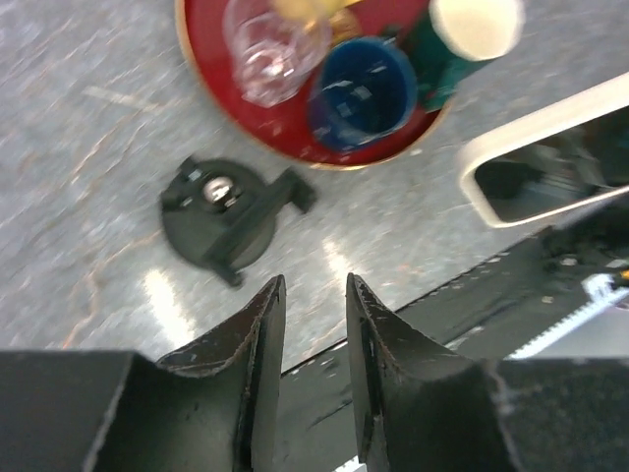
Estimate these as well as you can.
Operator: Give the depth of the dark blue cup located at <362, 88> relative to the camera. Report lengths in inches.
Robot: Approx. 15.9 inches
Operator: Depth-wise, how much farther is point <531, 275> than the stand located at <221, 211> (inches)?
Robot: Approx. 3.7 inches
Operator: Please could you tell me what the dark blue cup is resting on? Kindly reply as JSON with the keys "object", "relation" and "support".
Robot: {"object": "dark blue cup", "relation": "on", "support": "red tray"}
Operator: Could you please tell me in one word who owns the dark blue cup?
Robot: Unknown
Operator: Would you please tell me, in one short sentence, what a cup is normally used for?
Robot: A cup is normally used for holding drinks.
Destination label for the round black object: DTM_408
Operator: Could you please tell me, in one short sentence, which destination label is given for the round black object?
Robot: The destination label for the round black object is DTM_408.
